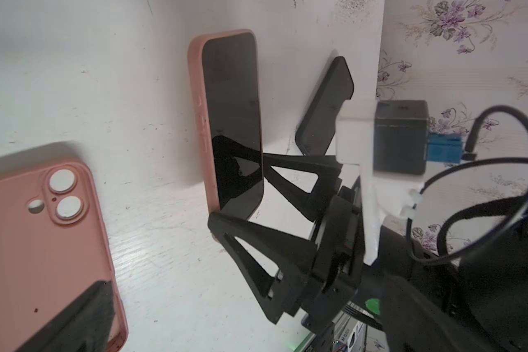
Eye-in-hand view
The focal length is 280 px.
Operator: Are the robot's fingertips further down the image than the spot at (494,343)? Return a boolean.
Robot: False
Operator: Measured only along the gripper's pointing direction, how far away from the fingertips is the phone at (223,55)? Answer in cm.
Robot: 14.0
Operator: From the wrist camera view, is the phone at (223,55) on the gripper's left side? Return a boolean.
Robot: True
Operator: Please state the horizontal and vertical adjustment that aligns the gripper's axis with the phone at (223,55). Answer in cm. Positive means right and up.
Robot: [-1.9, 4.7]
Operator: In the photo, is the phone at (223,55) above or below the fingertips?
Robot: Above
